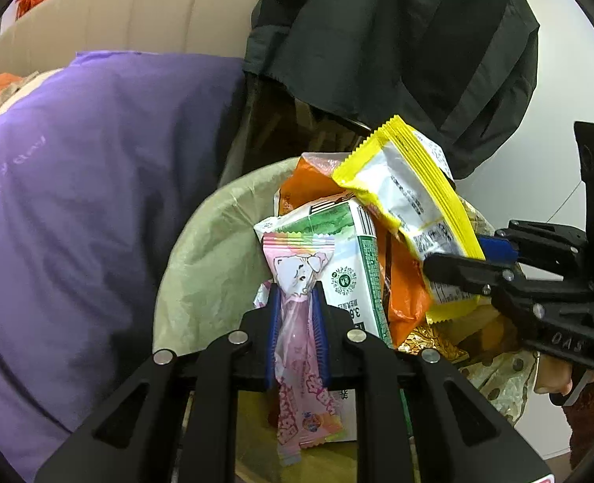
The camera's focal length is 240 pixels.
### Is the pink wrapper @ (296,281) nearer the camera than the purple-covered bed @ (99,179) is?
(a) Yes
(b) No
a

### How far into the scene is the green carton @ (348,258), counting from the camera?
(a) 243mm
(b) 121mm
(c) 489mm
b

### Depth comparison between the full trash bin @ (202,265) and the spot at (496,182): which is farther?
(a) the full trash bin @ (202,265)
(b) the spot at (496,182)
b

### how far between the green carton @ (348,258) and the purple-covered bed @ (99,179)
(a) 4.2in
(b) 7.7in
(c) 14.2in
b

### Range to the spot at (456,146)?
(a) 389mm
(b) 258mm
a

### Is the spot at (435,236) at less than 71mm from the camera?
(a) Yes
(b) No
b

